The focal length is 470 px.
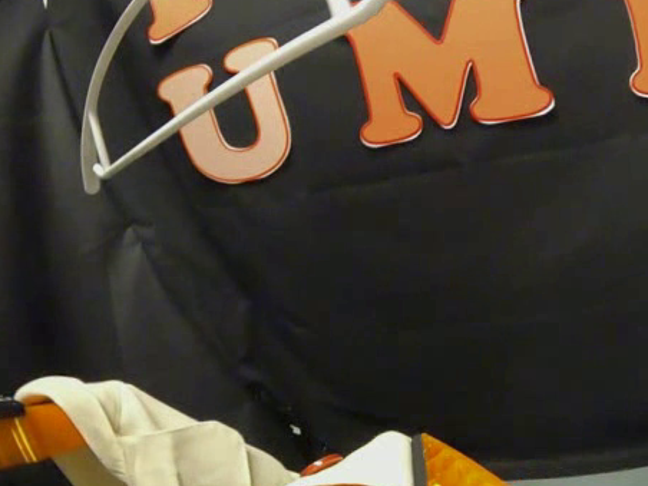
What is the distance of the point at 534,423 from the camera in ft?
3.21

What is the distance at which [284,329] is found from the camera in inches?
42.92

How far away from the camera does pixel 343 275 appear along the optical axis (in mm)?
990

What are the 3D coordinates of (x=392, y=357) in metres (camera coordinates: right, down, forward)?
(0.153, 0.306, 1.035)

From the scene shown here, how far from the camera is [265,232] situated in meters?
1.01

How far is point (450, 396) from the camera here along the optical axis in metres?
1.03

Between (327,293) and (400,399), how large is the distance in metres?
0.37

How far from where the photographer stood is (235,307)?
1.10 meters

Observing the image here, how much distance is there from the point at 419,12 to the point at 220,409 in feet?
3.88

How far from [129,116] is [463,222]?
0.83 meters

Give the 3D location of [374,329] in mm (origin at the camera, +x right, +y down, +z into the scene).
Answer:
(111, 221, 1016)

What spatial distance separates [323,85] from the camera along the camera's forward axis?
85.6cm

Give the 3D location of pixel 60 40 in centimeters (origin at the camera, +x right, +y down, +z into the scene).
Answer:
(-73.4, -58.9, 96.7)

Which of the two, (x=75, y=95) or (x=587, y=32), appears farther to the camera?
(x=75, y=95)

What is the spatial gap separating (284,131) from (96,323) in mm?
724

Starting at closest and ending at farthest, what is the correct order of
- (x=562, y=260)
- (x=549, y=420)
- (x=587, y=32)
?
(x=587, y=32), (x=562, y=260), (x=549, y=420)

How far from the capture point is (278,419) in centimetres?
121.9

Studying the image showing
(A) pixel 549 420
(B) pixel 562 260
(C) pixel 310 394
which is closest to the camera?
(B) pixel 562 260

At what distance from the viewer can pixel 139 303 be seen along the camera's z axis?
1.07 metres

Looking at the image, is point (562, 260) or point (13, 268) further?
point (13, 268)

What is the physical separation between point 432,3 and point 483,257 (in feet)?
1.87

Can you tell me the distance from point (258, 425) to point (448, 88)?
107.8 cm

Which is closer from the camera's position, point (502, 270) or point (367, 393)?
point (502, 270)
